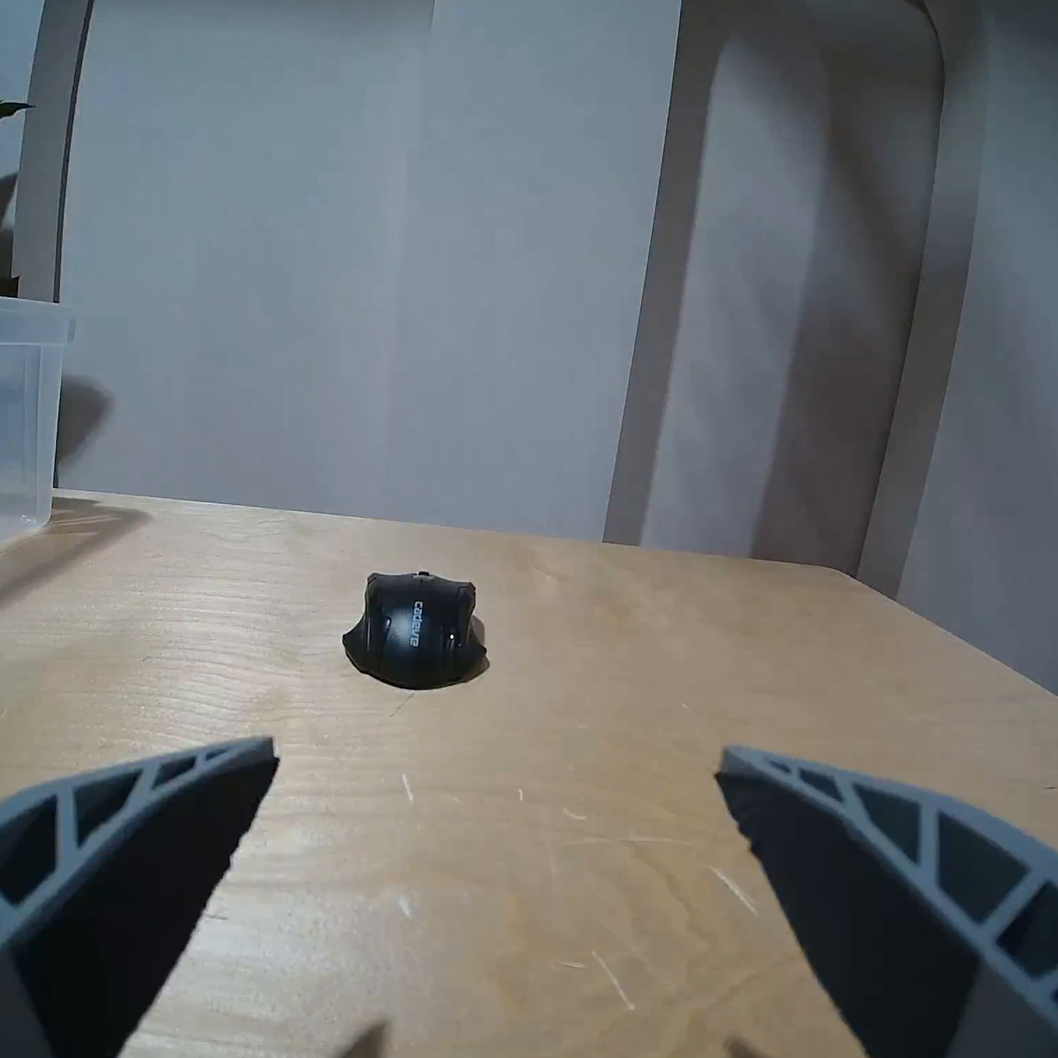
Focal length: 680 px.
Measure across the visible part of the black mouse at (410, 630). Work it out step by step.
Physical span: about 7.0 cm
Edges: (345, 633), (475, 628)
Span in pixels = sqrt((475 - 345)^2 + (633 - 628)^2) = 130 px
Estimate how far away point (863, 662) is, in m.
0.424
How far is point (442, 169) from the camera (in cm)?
129.2
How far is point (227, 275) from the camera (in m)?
1.469
